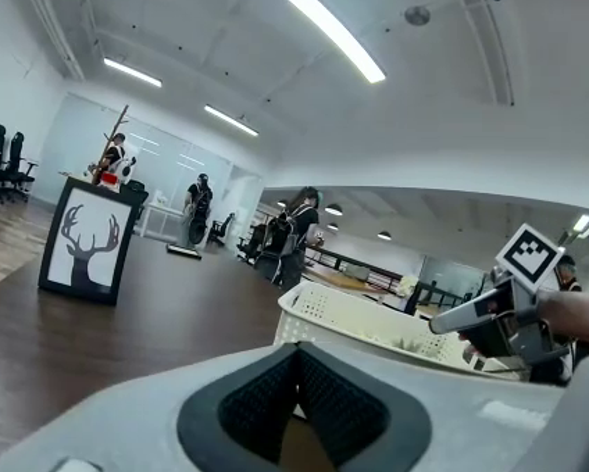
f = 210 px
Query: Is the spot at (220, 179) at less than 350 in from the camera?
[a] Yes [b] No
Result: [a]
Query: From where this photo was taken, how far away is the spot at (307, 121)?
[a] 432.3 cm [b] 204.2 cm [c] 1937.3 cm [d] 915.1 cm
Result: [a]
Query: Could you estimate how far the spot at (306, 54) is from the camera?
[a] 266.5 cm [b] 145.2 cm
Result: [a]
